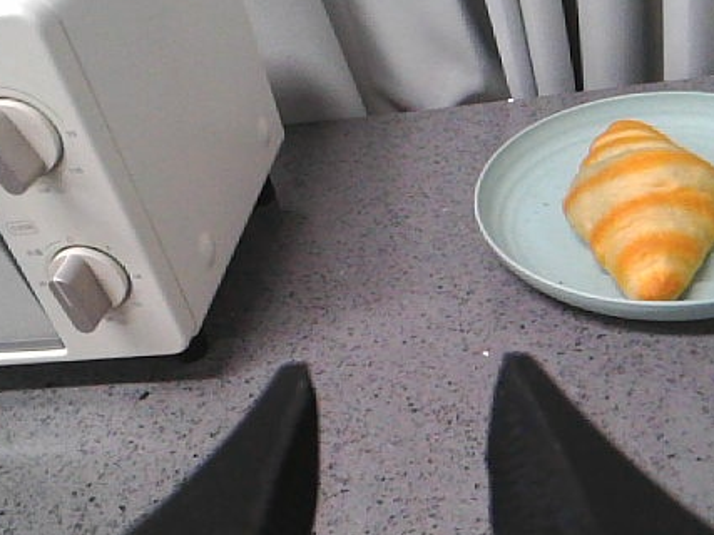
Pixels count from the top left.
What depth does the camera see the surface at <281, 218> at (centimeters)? 54.0 centimeters
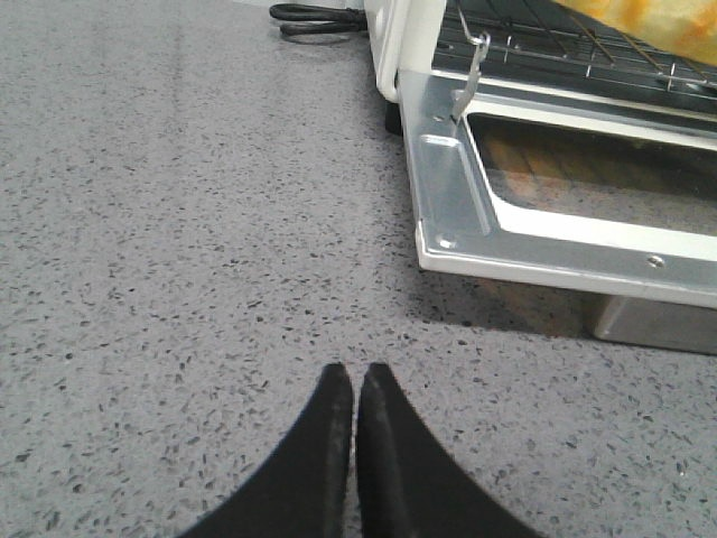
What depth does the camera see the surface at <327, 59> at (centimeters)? 43.4 centimeters
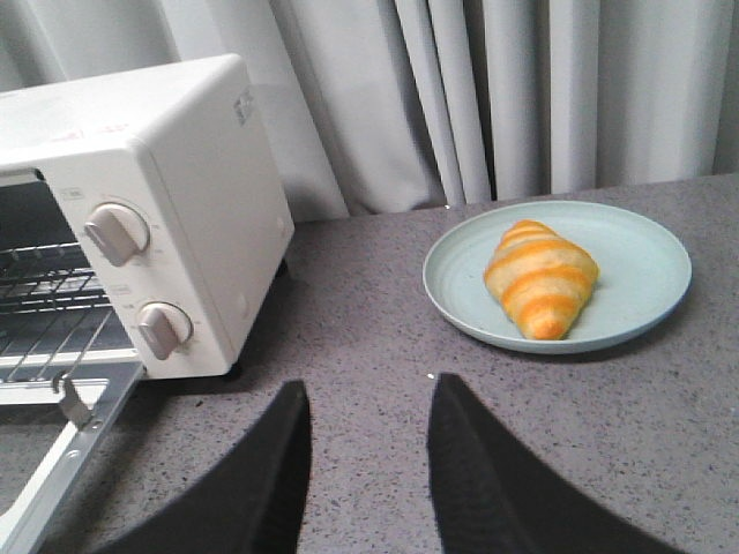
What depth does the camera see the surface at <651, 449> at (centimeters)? 32.9 centimeters
